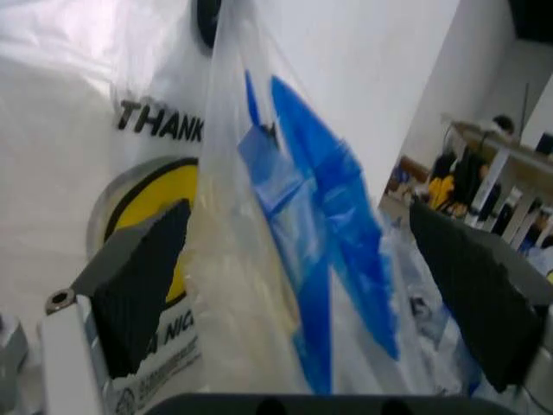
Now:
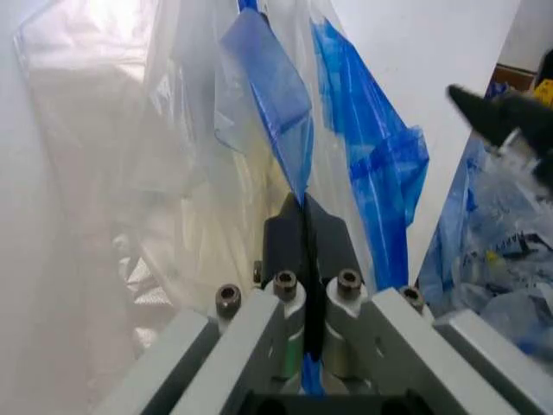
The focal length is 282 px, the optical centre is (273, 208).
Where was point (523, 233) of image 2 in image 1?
[413, 296]
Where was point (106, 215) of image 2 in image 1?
[43, 212]
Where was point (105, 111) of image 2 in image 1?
[62, 114]
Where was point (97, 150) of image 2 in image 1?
[45, 147]
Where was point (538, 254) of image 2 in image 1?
[423, 315]
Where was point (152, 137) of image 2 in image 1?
[107, 147]
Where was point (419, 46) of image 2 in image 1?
[343, 127]
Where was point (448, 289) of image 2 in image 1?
hidden
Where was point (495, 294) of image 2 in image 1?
hidden
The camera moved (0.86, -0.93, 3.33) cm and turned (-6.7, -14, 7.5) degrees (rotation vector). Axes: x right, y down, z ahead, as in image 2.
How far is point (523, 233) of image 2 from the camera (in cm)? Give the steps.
Same point in image 1: (413, 296)
Lens distortion: small, but non-square pixels can throw off triangulation
Estimated depth: about 69.3 cm
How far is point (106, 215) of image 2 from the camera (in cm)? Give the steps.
Same point in image 1: (43, 212)
Lens distortion: small
Corrected for the turn = (43, 212) rotated by (6.7, 14, -7.5) degrees = (140, 202)
Disparity in x = 140 - 106 = 34 px
Pixels from centre = 140 - 273 = -133 px
Depth = (focal length * move right - pixels from centre * move ahead) / disparity = (282 * 0.86 - (-133) * 3.33) / 34 = (242.52 - (-442.89)) / 34 = 685.41 / 34 = 20.2 cm
